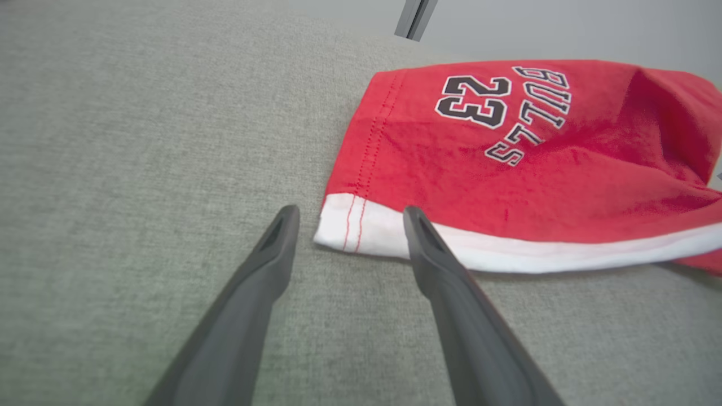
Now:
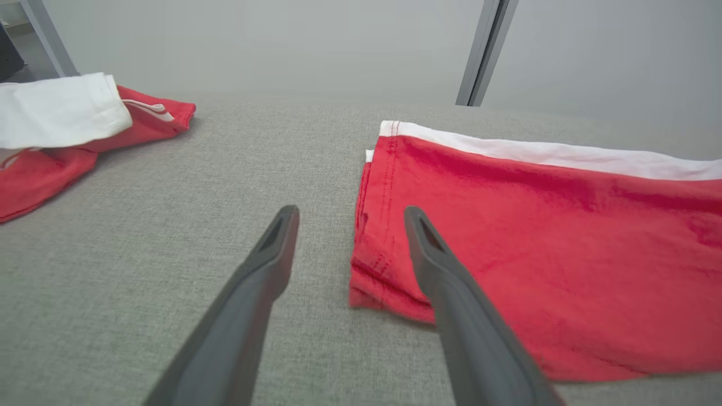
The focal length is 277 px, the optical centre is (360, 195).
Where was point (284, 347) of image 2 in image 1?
[93, 286]
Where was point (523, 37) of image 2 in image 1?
out of view
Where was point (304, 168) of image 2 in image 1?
[177, 55]
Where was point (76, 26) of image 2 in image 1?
out of view
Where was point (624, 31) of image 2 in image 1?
out of view
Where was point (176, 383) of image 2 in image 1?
on the gripper
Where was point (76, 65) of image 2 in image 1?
out of view
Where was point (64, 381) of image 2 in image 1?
out of view
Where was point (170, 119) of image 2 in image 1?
out of view
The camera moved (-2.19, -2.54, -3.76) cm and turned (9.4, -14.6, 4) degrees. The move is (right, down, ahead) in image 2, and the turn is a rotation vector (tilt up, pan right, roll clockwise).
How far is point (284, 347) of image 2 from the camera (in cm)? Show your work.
Match in image 1: (93, 286)
Lens distortion: too large to triangulate
Depth: about 13.4 cm
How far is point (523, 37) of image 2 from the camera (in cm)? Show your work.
Match in image 1: out of view, so can't triangulate
Depth: about 55.9 cm
